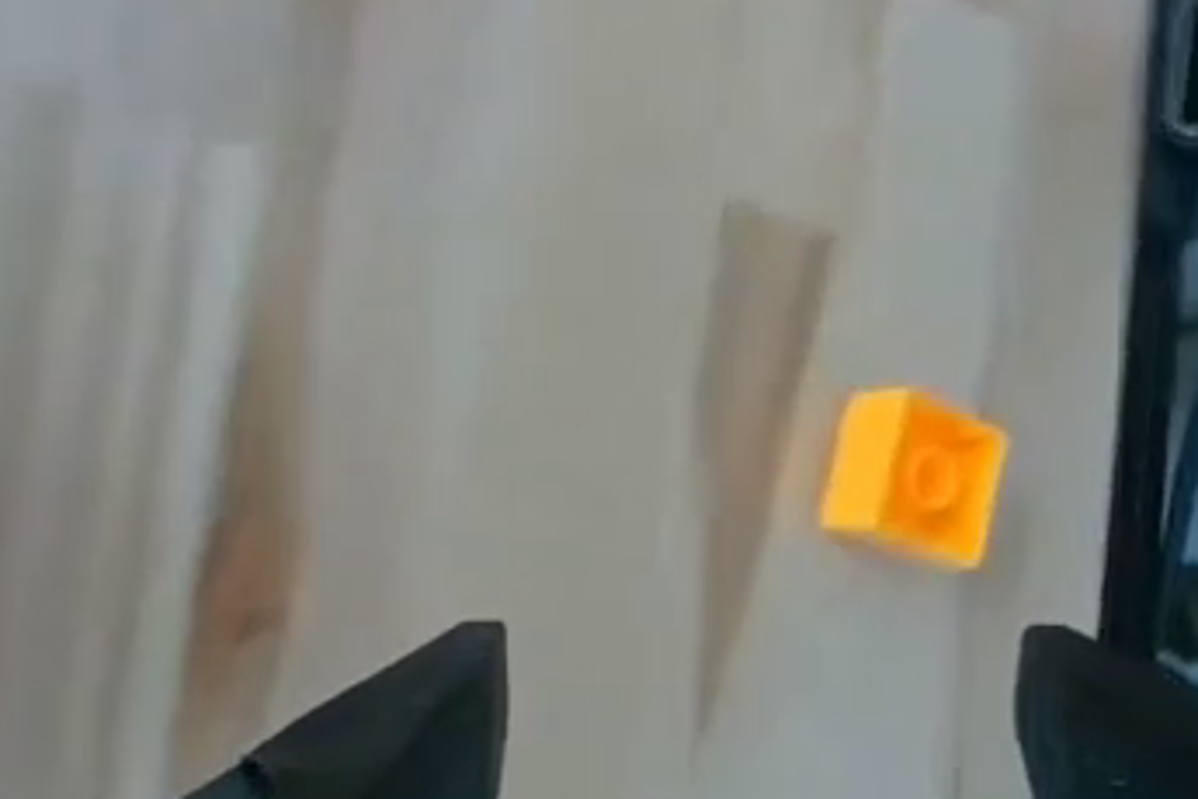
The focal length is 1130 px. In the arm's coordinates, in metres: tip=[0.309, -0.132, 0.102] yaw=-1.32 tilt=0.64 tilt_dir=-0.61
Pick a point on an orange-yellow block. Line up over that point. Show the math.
Orange-yellow block: at (918, 463)
Where the gripper would land: (421, 618)
Gap right in the image ≈ 0.106 m
Gap up in the image ≈ 0.032 m
Image right, in the arm's axes = (cos(yaw), sin(yaw)) = (cos(-1.32), sin(-1.32)) = (0.248, -0.969)
Image up, in the arm's axes = (-sin(yaw), cos(yaw)) = (0.969, 0.248)
Move = gap right · image right + gap up · image up = 0.106 · (0.248, -0.969) + 0.032 · (0.969, 0.248) = (0.057, -0.095) m
New position = tip + move = (0.309, -0.132) + (0.057, -0.095) = (0.366, -0.227) m
Length of the move = √(0.057² + (-0.095)²) = 0.111 m
Lined up before the move (within 0.02 m)? 0.111 ≥ 0.02, so no
